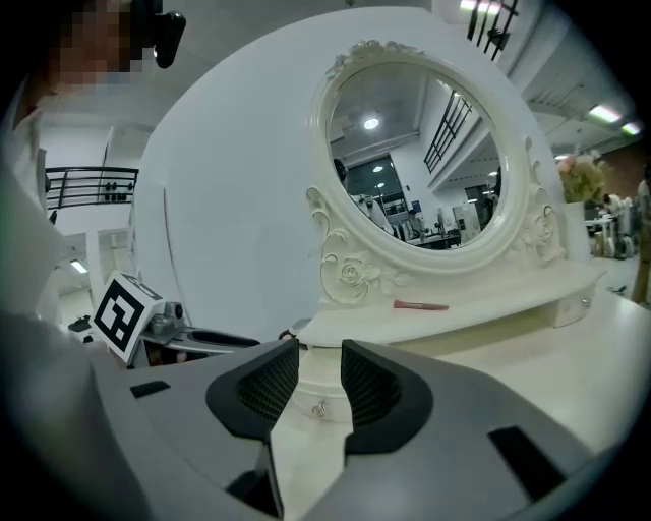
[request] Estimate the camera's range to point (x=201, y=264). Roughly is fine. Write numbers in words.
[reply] Sixty-six centimetres
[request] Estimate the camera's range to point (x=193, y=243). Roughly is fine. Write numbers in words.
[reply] Sixty-eight centimetres
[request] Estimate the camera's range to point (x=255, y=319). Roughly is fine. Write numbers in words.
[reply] Fifty-six centimetres
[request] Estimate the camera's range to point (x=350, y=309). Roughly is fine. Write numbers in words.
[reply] Thirty-eight centimetres
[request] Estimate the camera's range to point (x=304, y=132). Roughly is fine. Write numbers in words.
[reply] Thirty-seven centimetres
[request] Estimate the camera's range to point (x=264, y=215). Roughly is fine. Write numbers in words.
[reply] Forty-seven centimetres
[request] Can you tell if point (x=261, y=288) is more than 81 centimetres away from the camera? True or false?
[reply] False
